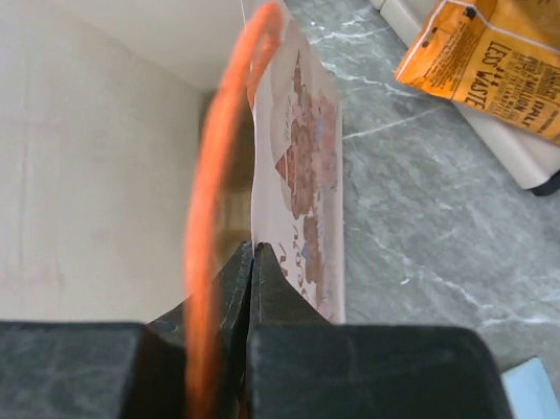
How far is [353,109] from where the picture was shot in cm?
42.0

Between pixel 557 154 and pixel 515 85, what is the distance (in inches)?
3.25

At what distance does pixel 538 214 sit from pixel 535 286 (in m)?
0.071

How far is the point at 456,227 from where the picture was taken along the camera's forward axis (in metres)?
0.412

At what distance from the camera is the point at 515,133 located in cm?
38.0

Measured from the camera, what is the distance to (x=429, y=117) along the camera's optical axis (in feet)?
1.363

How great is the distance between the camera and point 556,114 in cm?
35.3

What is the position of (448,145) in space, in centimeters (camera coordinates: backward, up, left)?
(-41.4, 6.4, -16.9)

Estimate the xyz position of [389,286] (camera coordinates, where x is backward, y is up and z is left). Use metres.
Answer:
(-0.414, -0.077, -0.109)

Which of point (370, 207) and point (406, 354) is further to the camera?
point (370, 207)

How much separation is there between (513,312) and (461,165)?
0.503 ft

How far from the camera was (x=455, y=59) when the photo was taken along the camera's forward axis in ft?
1.167

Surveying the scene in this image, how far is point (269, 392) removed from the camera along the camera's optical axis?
0.031 meters

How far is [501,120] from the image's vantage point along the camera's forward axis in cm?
37.9

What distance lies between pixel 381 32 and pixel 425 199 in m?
0.176

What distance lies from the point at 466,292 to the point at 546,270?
0.081 metres

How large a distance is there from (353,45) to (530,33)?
157 mm

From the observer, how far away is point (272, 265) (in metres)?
0.119

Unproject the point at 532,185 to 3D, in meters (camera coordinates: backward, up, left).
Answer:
(-0.389, 0.023, -0.237)

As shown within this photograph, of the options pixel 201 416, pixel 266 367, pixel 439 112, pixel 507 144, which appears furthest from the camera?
pixel 439 112

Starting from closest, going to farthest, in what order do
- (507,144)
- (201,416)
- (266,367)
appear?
(266,367) < (201,416) < (507,144)

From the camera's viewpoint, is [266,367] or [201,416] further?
[201,416]
